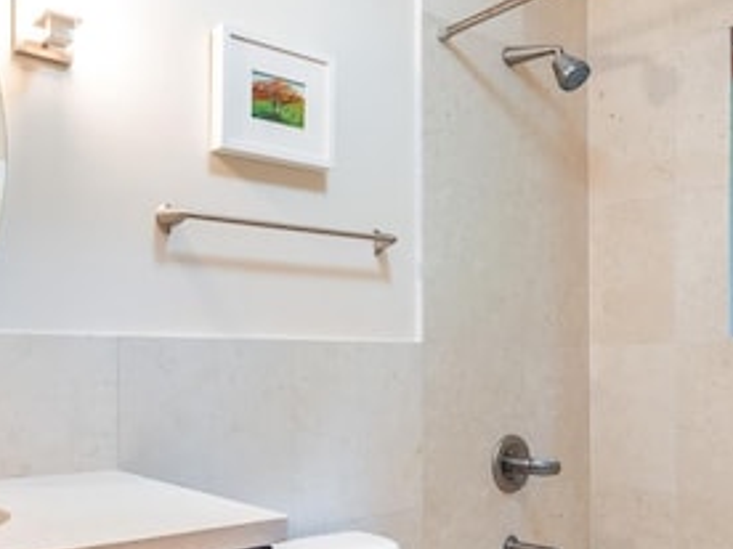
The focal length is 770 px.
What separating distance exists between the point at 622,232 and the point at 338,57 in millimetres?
1079

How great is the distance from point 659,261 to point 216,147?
1.39m

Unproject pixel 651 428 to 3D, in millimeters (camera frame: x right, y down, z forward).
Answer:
(806, 460, 2349)

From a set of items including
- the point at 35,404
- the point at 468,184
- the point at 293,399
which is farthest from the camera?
the point at 468,184

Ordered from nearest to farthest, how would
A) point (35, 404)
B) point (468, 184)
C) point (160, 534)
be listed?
point (160, 534), point (35, 404), point (468, 184)

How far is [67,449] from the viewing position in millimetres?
1321

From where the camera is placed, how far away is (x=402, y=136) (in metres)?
2.04

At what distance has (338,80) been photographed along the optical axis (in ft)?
6.29

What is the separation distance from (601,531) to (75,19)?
2043 millimetres

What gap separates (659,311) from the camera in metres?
2.37

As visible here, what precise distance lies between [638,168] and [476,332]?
2.48 feet

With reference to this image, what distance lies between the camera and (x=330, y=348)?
1.78 metres

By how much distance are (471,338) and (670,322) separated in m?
0.62

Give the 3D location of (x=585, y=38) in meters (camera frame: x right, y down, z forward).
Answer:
(0.65, -0.72, 2.63)

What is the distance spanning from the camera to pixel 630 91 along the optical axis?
253 cm

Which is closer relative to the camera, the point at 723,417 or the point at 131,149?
the point at 131,149

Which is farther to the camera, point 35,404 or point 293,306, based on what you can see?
point 293,306

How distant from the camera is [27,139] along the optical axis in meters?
1.37

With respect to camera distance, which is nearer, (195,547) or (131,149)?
(195,547)

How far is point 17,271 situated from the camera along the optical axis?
1.32 meters

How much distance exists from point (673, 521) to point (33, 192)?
1.94m

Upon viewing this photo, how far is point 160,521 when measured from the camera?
3.11 ft

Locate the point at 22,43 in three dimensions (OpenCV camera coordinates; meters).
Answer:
(-0.63, -0.42, 1.36)
